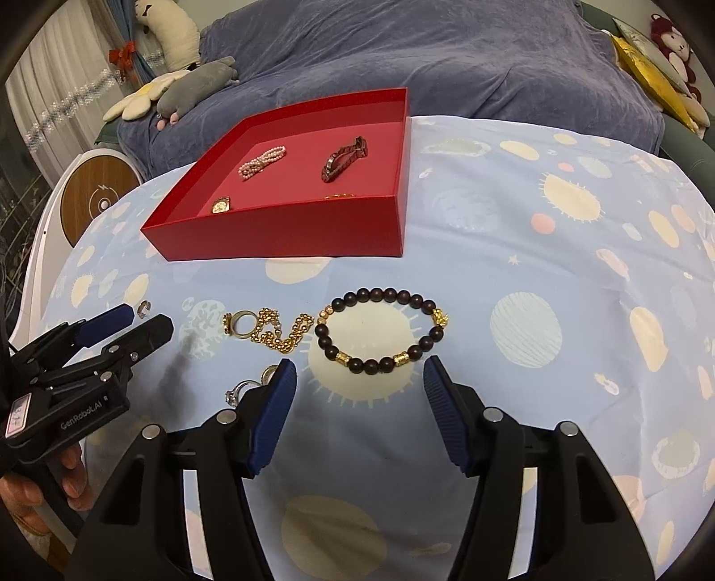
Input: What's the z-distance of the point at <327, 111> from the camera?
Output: About 12.2 in
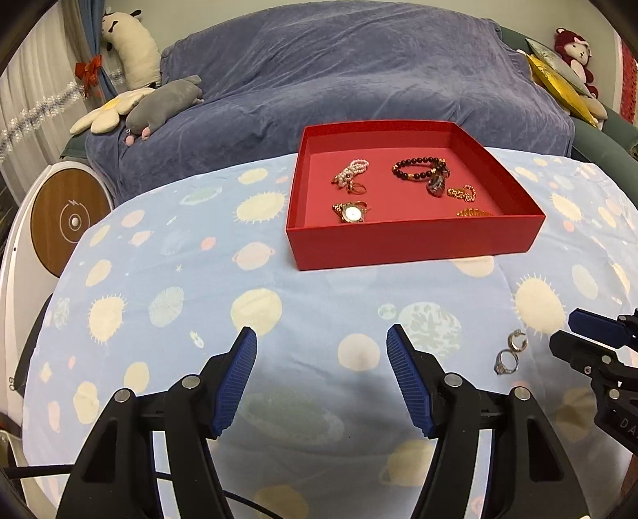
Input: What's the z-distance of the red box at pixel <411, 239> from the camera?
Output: About 7.5 in
